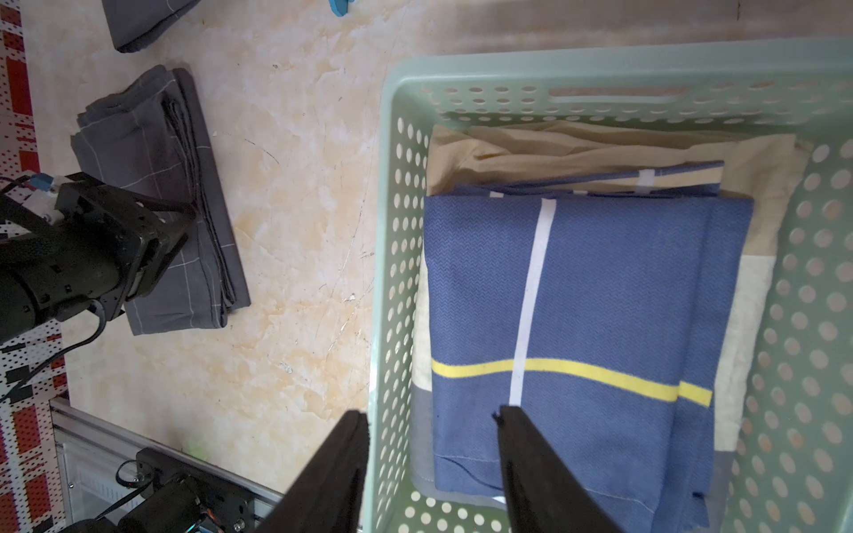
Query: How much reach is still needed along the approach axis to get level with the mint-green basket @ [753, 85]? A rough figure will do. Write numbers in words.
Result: Ten centimetres.
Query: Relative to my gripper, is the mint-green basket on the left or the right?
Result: Right.
